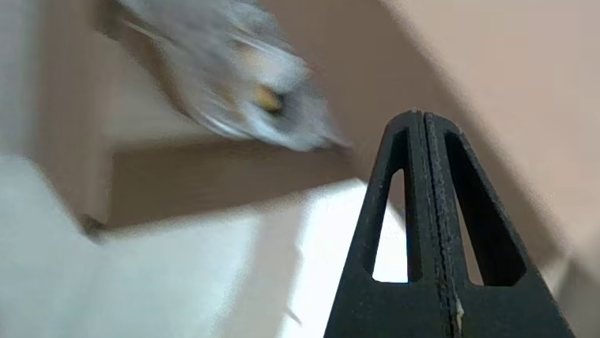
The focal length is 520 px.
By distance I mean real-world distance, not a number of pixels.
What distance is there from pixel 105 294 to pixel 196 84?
25.2cm

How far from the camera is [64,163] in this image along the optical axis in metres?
0.375

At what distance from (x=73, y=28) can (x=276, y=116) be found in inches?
6.38

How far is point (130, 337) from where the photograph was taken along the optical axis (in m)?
0.584

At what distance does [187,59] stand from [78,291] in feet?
0.855

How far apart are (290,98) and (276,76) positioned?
27 millimetres

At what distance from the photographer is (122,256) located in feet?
1.743

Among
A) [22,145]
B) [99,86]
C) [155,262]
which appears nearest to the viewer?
[99,86]

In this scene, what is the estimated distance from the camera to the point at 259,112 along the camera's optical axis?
425mm

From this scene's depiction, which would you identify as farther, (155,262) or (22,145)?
(155,262)

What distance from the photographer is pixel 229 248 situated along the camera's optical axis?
623 millimetres

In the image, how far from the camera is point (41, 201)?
0.456m

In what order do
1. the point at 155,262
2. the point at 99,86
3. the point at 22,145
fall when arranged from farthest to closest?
the point at 155,262, the point at 22,145, the point at 99,86

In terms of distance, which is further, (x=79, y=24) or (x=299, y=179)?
(x=299, y=179)

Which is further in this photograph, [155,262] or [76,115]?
[155,262]

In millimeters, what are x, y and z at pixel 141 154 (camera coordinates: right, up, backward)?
(-135, 13, -471)

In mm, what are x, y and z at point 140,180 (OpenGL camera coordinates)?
(-126, -9, -437)

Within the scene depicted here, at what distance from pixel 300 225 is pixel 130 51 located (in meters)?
0.338

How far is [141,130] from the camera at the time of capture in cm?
47.4

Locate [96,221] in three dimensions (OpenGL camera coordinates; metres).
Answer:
(-0.130, -0.033, -0.356)

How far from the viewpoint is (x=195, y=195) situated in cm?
43.6

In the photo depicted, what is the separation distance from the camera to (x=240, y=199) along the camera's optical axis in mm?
441

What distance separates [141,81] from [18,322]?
0.782 ft
